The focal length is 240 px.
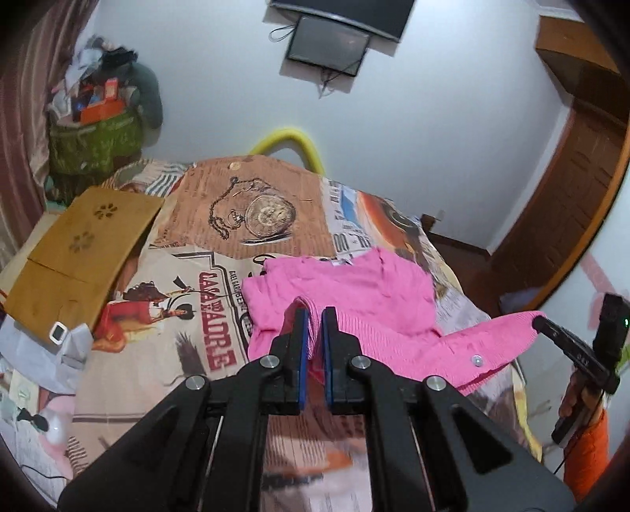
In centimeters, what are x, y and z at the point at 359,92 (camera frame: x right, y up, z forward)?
(24.5, 91.2, 113.3)

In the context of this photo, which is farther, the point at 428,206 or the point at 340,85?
the point at 428,206

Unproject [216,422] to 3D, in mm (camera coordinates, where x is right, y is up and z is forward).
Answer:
(-33, -56, 62)

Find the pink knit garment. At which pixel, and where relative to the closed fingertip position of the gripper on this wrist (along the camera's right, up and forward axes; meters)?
(354,292), offset (0.068, -0.031, 0.280)

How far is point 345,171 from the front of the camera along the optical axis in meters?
1.477

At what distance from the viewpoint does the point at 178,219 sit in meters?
0.496

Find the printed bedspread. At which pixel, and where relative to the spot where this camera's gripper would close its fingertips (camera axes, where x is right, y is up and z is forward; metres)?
(252,205), offset (-0.162, 0.159, 0.467)

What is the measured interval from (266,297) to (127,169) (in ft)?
2.692

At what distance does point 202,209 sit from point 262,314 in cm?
34.3

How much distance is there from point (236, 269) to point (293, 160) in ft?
3.626

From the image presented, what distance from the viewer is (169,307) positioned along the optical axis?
12.58 inches

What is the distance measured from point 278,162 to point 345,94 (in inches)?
30.30

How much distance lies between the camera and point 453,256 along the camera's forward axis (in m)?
1.853

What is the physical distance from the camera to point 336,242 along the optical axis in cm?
55.9

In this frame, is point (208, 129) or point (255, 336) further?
point (208, 129)

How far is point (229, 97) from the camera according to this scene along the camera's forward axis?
1.091 metres

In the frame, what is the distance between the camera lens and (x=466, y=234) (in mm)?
1908

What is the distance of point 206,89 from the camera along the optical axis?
1030mm

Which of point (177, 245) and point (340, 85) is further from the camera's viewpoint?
point (340, 85)
